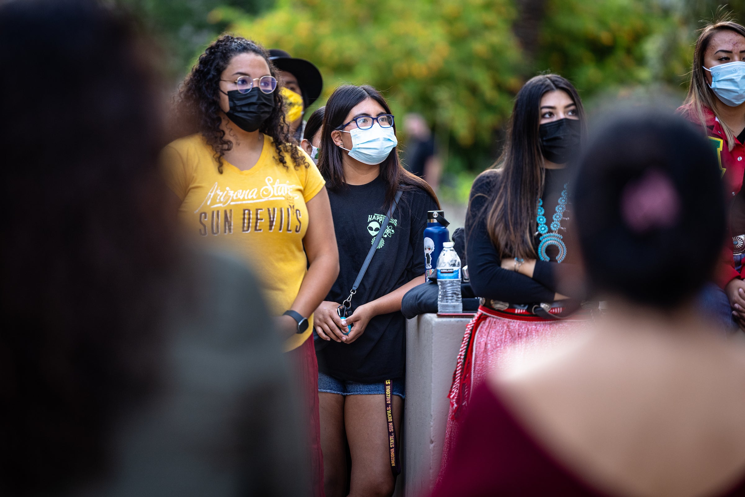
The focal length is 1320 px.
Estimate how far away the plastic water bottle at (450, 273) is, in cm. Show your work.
Opposite edges: (447, 241), (450, 313)
Physical size: about 38.9 cm
Size in pixels = sqrt((450 - 447)^2 + (313 - 241)^2) = 72 px
Depth = focal length * physical size / size in pixels = 1320 * 38.9 / 72 = 713.2 cm
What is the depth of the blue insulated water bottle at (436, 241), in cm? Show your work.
Opposite edges: (428, 210), (430, 274)
Physical size: about 36.9 cm
Size in pixels = sqrt((430 - 428)^2 + (274 - 210)^2) = 64 px
Depth = focal length * physical size / size in pixels = 1320 * 36.9 / 64 = 761.1 cm
